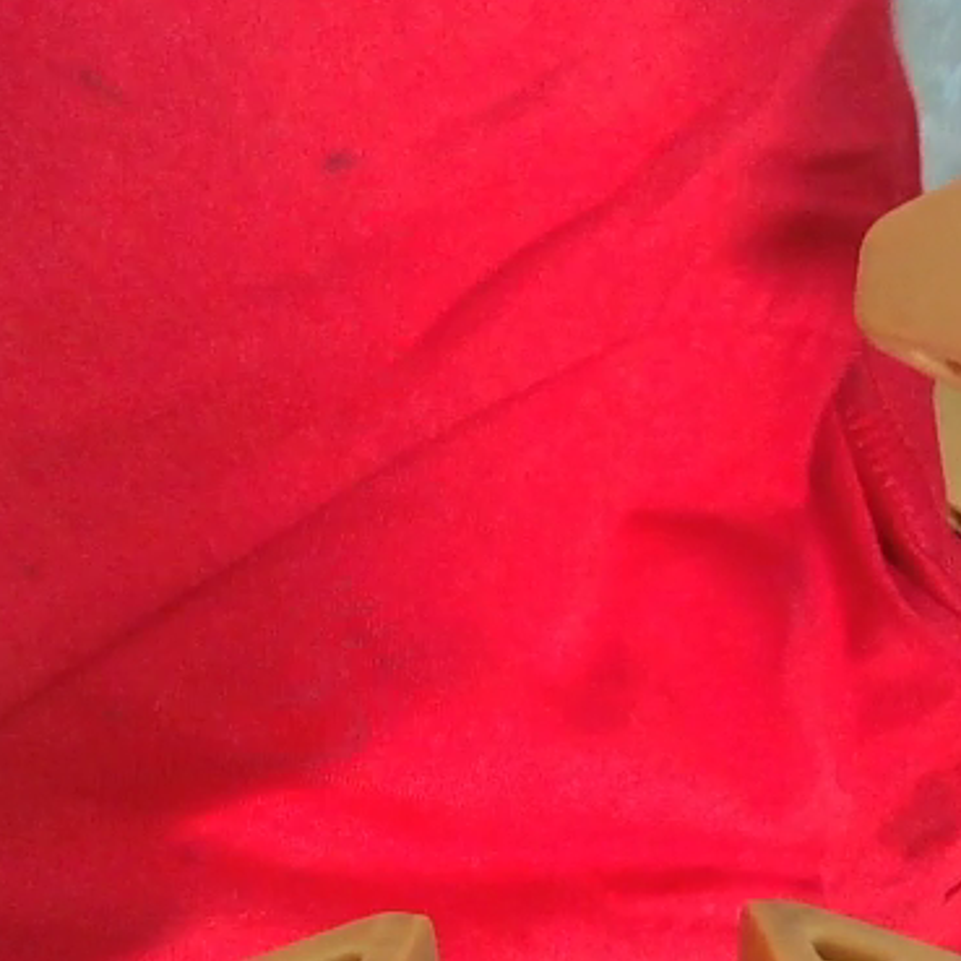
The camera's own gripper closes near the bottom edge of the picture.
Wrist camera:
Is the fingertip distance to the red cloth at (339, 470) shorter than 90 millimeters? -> Yes.
